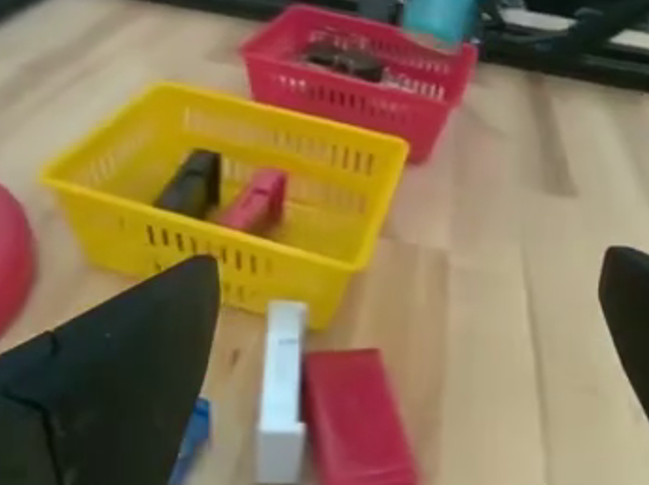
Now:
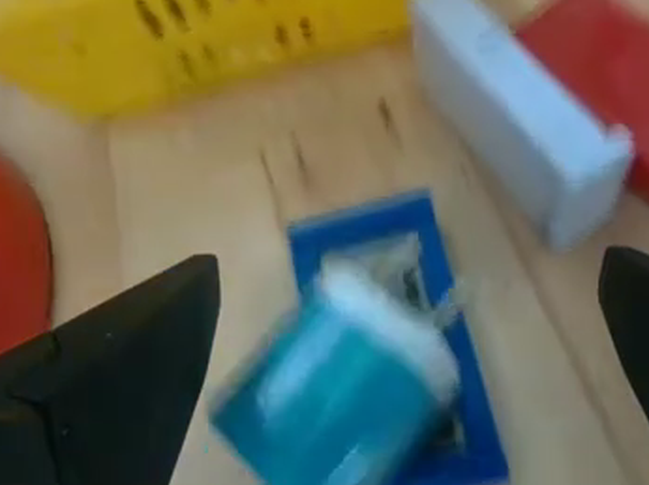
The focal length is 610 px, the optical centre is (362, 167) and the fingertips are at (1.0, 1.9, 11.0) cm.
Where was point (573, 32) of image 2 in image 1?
[346, 370]
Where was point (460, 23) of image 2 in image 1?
[280, 328]
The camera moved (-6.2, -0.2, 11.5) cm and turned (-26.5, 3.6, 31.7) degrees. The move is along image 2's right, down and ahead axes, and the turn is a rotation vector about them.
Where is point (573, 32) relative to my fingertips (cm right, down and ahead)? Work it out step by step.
Match in image 1: (346, 370)
Lens distortion: small
Without the rotation = (346, 370) rotated by (26.5, -3.6, -31.7) degrees = (340, 83)
Disparity in x = 340 - 573 = -233 px
Pixels from centre = 340 - 362 = -22 px
Depth = (focal length × move right - pixels from centre × move ahead) / disparity = (610 × (-6.2) - (-22) × 11.5) / (-233) = (-3782 - (-253)) / (-233) = -3529 / (-233) = 15.1 cm
Right of the camera = (x - centre x) × depth / focal length = (573 - 362) × 15.1 / 610 = 5.2 cm
Down from the camera = (y - centre y) × depth / focal length = (32 - 167) × 15.1 / 610 = -3.3 cm
Offset = (right, down, depth) - fingertips = (5.2, -3.3, 15.1) - (1.0, 1.9, 11.0) = (4.2, -5.2, 4.1) cm
Would closing now pinch that exact spot? no
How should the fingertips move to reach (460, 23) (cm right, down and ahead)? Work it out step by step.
Match in image 1: (280, 328)
Lens distortion: small
Without the rotation = (280, 328) rotated by (26.5, -3.6, -31.7) degrees = (264, 84)
Disparity in x = 264 - 460 = -196 px
Pixels from centre = 264 - 362 = -98 px
Depth = (focal length × move right - pixels from centre × move ahead) / disparity = (610 × (-6.2) - (-98) × 11.5) / (-196) = (-3782 - (-1127)) / (-196) = -2655 / (-196) = 13.5 cm
Right of the camera = (x - centre x) × depth / focal length = (460 - 362) × 13.5 / 610 = 2.2 cm
Down from the camera = (y - centre y) × depth / focal length = (23 - 167) × 13.5 / 610 = -3.2 cm
Offset = (right, down, depth) - fingertips = (2.2, -3.2, 13.5) - (1.0, 1.9, 11.0) = (1.2, -5.1, 2.5) cm
Would closing now pinch that exact spot? no
